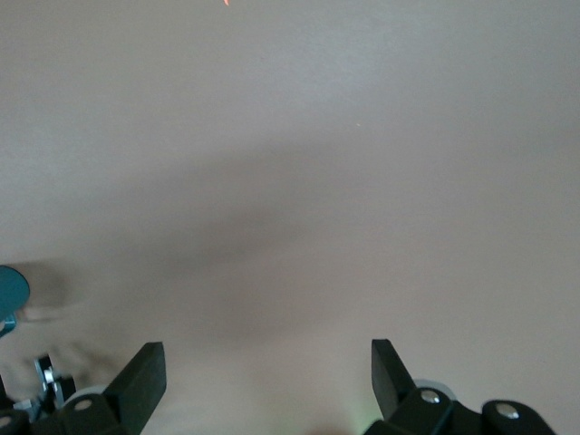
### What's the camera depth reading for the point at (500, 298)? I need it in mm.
approximately 561 mm

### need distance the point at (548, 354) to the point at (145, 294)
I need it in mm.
approximately 683 mm

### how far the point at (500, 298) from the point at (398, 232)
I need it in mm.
approximately 211 mm

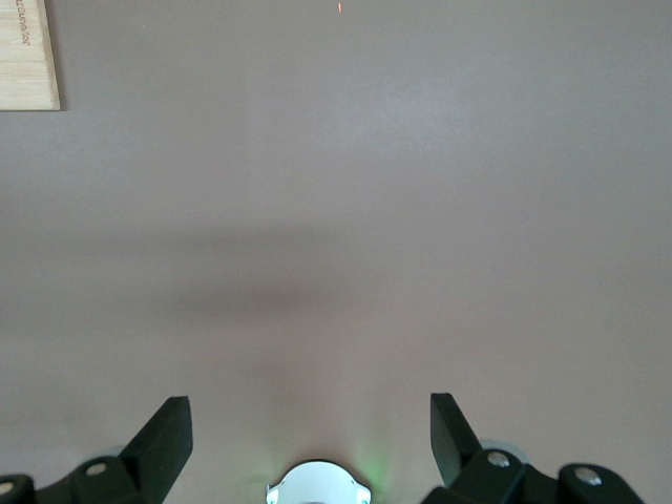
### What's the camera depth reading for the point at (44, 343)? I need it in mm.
approximately 679 mm

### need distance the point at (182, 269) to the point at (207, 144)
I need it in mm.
approximately 201 mm

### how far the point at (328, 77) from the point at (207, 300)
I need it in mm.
approximately 393 mm

